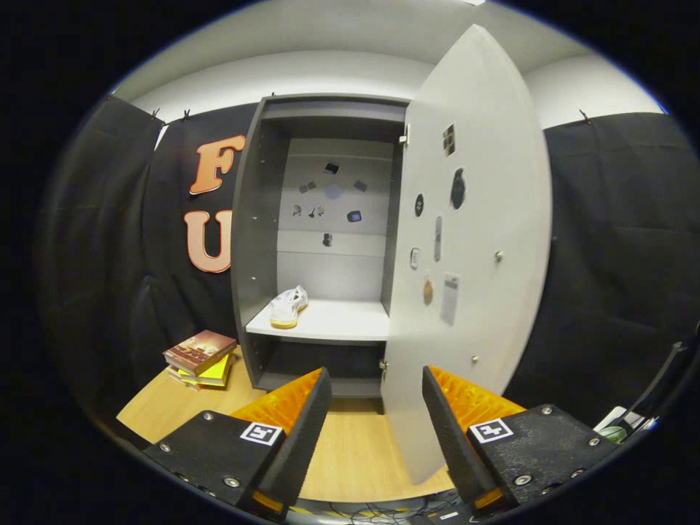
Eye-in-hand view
how far is it the spot at (253, 294) to the spot at (469, 432)
(in mm)
Answer:
Around 567 millimetres
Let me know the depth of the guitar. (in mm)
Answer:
No guitar in view, so I can't say.
What's the distance to the single white shoe from the camera position in mm?
Answer:
Around 490 millimetres
Please determine how far apart the spot at (335, 383) and the spot at (261, 158) are. (in mm)
Answer:
Around 680 millimetres
